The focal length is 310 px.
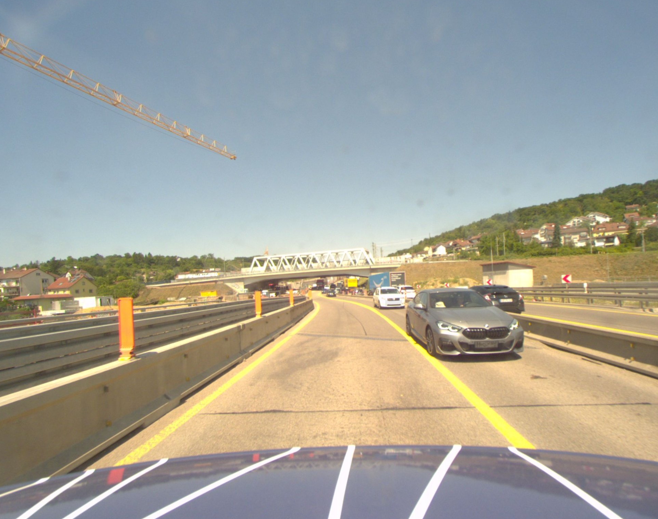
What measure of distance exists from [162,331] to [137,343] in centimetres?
79

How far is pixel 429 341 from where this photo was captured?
6772mm

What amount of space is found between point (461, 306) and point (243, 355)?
623 cm

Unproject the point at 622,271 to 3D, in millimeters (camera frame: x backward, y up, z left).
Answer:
(-68549, -2828, -69273)

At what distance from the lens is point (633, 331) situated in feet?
28.5

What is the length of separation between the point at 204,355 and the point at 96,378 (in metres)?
1.43

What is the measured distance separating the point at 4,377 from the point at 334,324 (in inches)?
430

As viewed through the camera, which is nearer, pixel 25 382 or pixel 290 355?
pixel 25 382

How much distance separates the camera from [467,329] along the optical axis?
21.5ft

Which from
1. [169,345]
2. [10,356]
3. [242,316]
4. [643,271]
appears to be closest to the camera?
[10,356]

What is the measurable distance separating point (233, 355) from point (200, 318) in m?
1.76

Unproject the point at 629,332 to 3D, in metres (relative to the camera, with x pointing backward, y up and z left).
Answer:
(-8.66, -2.21, -9.17)

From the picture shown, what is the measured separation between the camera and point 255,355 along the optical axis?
299 inches

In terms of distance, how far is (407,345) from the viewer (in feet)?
27.7

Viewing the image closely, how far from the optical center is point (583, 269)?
243 ft

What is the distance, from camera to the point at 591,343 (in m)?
5.37

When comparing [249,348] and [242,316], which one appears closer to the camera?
[249,348]

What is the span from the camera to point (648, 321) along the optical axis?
10539 mm

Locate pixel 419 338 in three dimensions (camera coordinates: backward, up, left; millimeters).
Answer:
(-7562, -2003, -2289)

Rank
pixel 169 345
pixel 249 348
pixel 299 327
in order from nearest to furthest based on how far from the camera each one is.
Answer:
pixel 169 345 → pixel 249 348 → pixel 299 327

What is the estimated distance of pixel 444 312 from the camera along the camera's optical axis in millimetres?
7623

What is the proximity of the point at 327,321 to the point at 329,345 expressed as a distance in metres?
6.58

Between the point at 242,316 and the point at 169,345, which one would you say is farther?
the point at 242,316
